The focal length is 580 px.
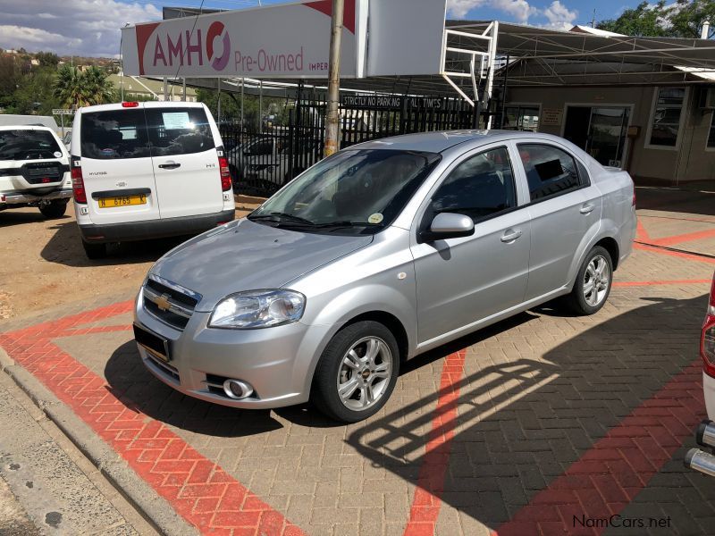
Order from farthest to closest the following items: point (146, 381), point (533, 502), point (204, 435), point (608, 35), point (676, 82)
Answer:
point (676, 82), point (608, 35), point (146, 381), point (204, 435), point (533, 502)

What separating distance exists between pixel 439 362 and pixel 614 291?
9.44 ft

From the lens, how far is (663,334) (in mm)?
5191

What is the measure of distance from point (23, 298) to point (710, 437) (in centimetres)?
682

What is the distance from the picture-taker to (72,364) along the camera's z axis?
190 inches

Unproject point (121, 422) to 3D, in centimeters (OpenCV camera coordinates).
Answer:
(-159, 104, 389)

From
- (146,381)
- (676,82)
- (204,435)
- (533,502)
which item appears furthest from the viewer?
(676,82)

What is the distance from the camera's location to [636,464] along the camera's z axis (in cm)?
326

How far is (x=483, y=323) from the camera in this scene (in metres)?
4.39

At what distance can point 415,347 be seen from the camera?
394 cm

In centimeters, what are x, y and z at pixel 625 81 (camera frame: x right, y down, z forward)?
(743, -517, 1602)

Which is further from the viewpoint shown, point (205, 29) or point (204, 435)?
point (205, 29)

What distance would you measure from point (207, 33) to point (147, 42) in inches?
134

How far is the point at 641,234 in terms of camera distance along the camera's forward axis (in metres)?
9.84

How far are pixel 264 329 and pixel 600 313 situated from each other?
12.4ft

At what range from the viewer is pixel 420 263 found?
150 inches

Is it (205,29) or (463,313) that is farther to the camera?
(205,29)

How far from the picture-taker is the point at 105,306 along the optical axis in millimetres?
6246

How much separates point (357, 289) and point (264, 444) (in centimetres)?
113

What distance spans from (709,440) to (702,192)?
15312 millimetres

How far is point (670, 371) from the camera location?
175 inches

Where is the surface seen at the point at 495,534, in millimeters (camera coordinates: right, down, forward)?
(663, 1281, 2770)

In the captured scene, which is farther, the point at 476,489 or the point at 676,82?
the point at 676,82
